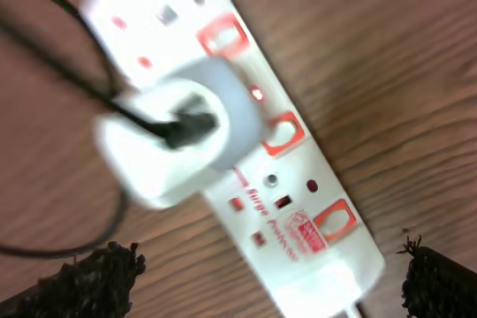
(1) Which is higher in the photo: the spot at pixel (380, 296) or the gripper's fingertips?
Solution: The gripper's fingertips
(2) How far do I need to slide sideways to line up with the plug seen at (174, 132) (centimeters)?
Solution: 3.1cm to the left
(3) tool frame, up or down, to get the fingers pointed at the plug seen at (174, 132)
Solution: Up
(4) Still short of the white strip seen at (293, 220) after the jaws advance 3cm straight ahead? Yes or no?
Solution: Yes
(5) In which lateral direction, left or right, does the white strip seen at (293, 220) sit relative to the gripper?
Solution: Right
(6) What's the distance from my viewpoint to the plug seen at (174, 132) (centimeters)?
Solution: About 9.1cm
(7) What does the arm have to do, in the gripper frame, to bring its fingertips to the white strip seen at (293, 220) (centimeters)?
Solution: 1.1cm to the right / 2.1cm down / 5.1cm forward
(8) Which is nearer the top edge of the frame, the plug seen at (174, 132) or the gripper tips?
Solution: The plug seen at (174, 132)
